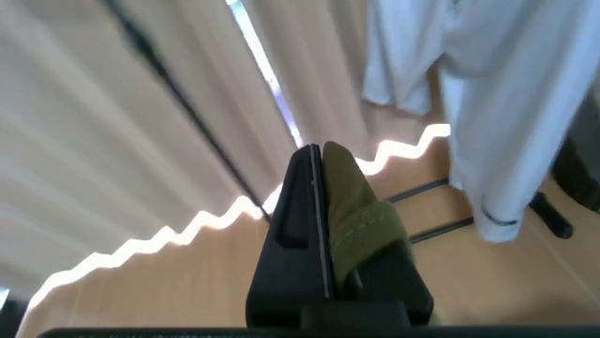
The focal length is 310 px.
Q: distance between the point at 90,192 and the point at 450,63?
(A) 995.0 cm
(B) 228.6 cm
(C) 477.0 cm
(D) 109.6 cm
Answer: (D) 109.6 cm
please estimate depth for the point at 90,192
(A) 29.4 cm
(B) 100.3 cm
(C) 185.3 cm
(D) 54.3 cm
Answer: (B) 100.3 cm
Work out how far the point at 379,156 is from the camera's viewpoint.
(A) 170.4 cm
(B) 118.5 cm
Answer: (B) 118.5 cm
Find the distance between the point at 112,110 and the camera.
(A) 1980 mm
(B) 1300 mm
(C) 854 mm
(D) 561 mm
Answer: (C) 854 mm
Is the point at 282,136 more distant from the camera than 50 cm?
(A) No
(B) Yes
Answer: (B) Yes
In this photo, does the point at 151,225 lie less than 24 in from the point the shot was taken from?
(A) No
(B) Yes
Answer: (A) No
